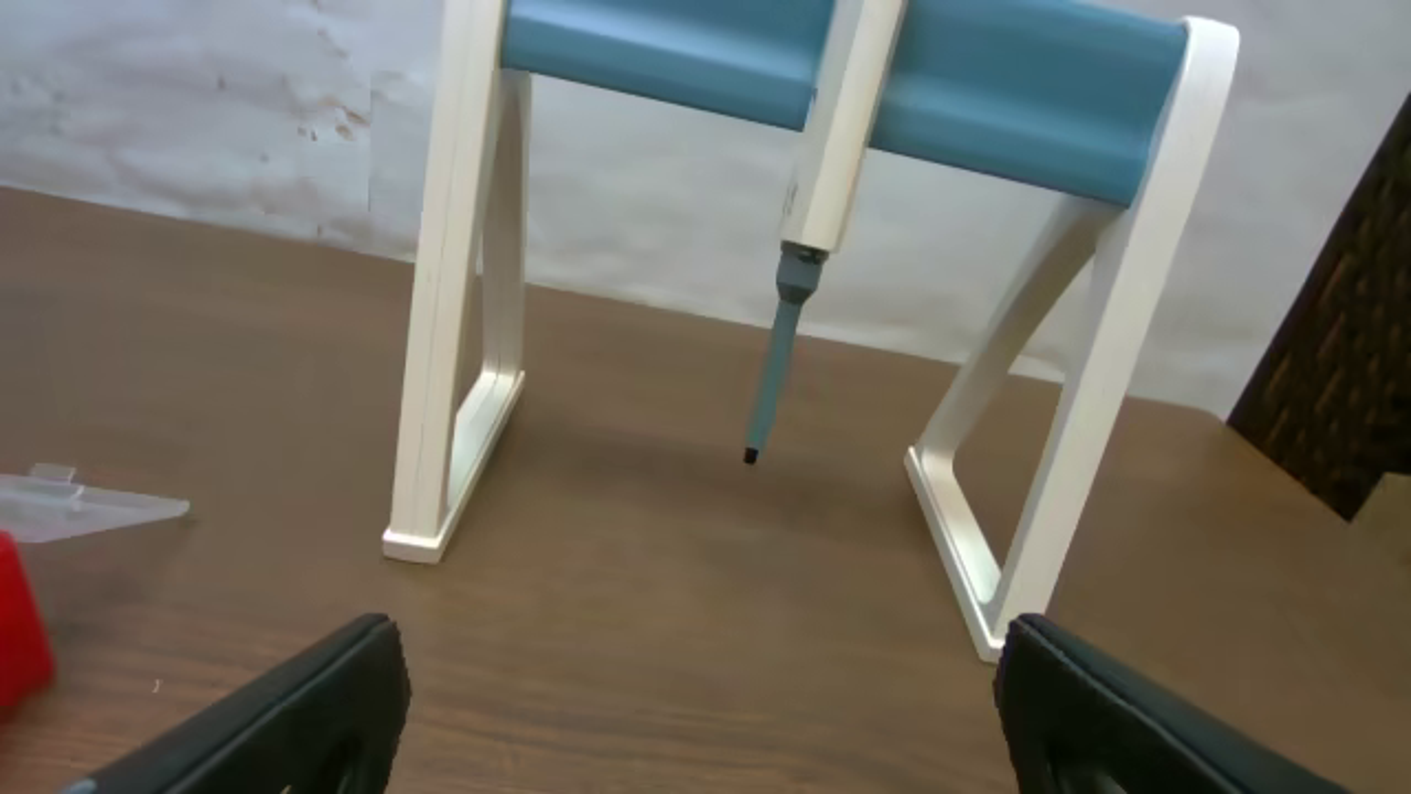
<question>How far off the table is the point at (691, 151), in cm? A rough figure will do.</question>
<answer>13</answer>
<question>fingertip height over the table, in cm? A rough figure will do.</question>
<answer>18</answer>
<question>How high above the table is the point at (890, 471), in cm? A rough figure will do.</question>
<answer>0</answer>
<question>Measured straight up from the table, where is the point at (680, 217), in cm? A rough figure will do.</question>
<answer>8</answer>
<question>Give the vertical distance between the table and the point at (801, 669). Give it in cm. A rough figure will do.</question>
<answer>0</answer>
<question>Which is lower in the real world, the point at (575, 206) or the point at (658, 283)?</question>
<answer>point at (658, 283)</answer>
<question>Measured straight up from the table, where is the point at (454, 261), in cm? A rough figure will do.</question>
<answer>13</answer>
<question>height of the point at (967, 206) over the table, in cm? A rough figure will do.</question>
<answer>14</answer>
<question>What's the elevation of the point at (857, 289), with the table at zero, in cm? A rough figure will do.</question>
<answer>5</answer>
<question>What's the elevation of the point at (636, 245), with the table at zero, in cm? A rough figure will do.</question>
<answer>5</answer>
